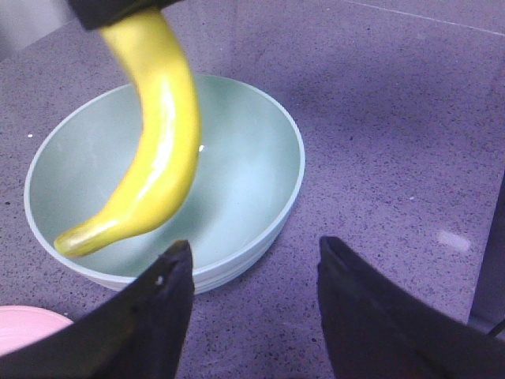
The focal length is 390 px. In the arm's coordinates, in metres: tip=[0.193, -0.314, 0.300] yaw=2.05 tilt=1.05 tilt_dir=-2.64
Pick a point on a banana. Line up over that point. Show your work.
Banana: pixel (158, 134)
Going straight down, the gripper lands: below the picture
Error right in the picture ≈ -0.047 m
Error up in the picture ≈ 0.086 m
Picture right, in the arm's axes = (cos(yaw), sin(yaw)) = (cos(2.05), sin(2.05)) = (-0.461, 0.887)
Picture up, in the arm's axes = (-sin(yaw), cos(yaw)) = (-0.887, -0.461)
Move = error right · picture right + error up · picture up = -0.047 · (-0.461, 0.887) + 0.086 · (-0.887, -0.461) = (-0.055, -0.081) m
New position = tip + move = (0.193, -0.314) + (-0.055, -0.081) = (0.138, -0.395) m
Length of the move = √((-0.055)² + (-0.081)²) = 0.098 m
Lined up before the move (within 0.02 m)? 0.098 ≥ 0.02, so no
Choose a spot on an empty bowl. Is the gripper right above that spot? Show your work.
Empty bowl: pixel (237, 181)
Going straight down, the gripper lands: below the picture
Error right in the picture ≈ -0.016 m
Error up in the picture ≈ 0.175 m
Picture right, in the arm's axes = (cos(yaw), sin(yaw)) = (cos(2.05), sin(2.05)) = (-0.461, 0.887)
Picture up, in the arm's axes = (-sin(yaw), cos(yaw)) = (-0.887, -0.461)
Move = error right · picture right + error up · picture up = -0.016 · (-0.461, 0.887) + 0.175 · (-0.887, -0.461) = (-0.148, -0.095) m
New position = tip + move = (0.193, -0.314) + (-0.148, -0.095) = (0.045, -0.409) m
Length of the move = √((-0.148)² + (-0.095)²) = 0.176 m
Lined up (within 0.02 m)? 0.176 ≥ 0.02, so no
